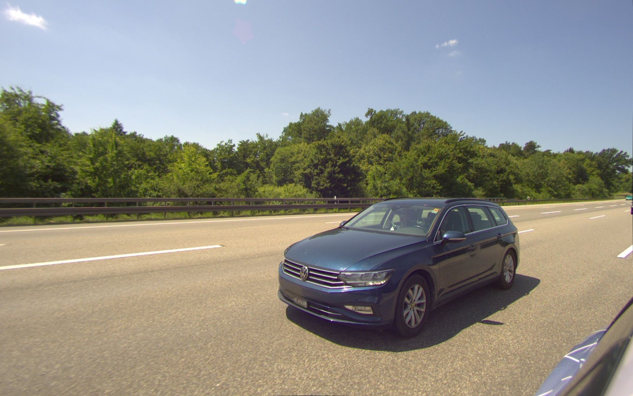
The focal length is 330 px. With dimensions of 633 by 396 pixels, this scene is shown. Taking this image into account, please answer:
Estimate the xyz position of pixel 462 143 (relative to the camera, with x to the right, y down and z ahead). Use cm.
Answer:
(2681, -865, 5843)

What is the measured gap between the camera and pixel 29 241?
941 centimetres

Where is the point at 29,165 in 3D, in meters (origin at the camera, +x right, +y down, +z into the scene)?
(-15.87, -1.55, 18.37)

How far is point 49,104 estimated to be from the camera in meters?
21.8

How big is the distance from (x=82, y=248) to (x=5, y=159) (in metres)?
13.9

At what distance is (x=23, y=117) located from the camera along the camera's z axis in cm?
1993

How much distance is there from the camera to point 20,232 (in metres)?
11.3

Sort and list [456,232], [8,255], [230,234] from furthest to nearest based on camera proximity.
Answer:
[230,234], [8,255], [456,232]

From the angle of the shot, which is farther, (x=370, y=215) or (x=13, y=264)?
(x=13, y=264)

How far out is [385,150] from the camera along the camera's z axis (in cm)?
6052

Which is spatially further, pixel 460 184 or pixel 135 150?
pixel 135 150

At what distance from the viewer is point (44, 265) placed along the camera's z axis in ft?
21.3

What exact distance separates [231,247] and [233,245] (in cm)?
30

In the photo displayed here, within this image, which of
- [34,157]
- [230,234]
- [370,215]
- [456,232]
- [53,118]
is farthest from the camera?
[53,118]

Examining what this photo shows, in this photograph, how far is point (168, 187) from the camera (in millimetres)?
23752

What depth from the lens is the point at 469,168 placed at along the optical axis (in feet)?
185

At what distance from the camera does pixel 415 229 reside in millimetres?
4294

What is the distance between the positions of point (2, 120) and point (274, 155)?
6099 centimetres

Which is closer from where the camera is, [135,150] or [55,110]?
[55,110]

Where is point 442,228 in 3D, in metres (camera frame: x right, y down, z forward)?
(1.63, 0.41, 4.09)

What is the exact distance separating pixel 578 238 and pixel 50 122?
2857 centimetres

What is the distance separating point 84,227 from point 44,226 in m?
1.58

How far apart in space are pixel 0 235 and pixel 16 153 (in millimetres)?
9581
